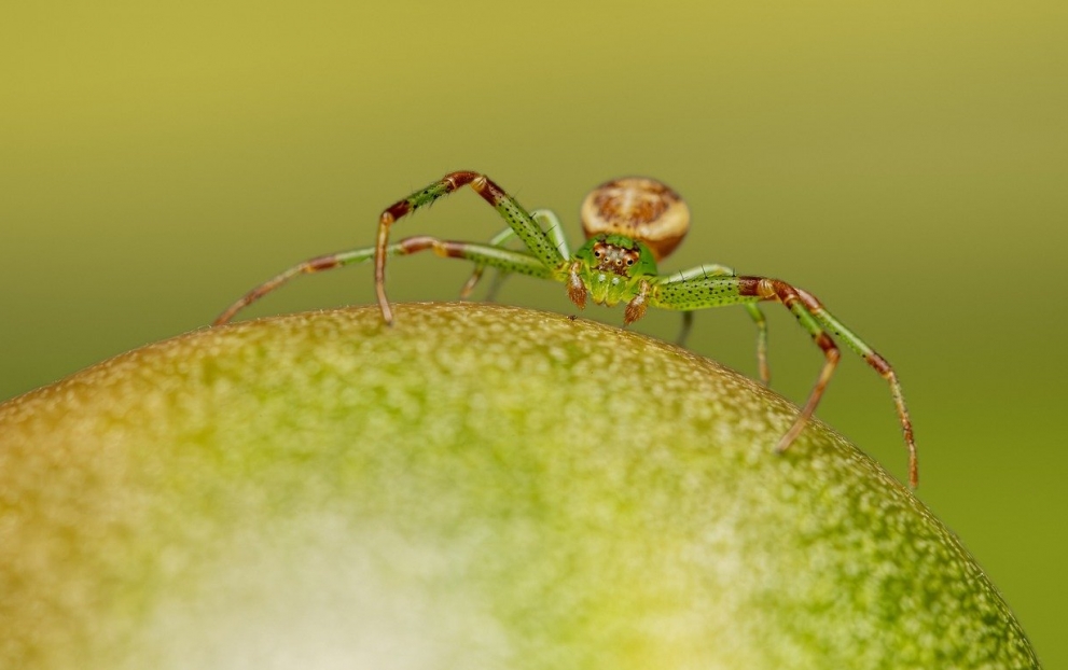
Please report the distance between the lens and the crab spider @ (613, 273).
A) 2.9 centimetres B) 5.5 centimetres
B
